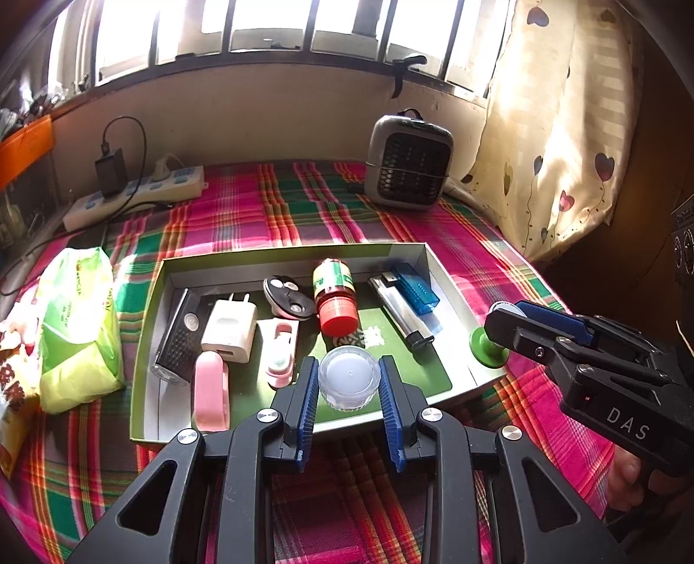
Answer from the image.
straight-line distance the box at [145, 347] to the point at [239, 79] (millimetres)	438
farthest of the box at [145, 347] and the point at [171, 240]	point at [171, 240]
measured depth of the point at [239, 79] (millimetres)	313
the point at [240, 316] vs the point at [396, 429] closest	point at [396, 429]
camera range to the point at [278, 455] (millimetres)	66
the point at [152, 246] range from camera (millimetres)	237
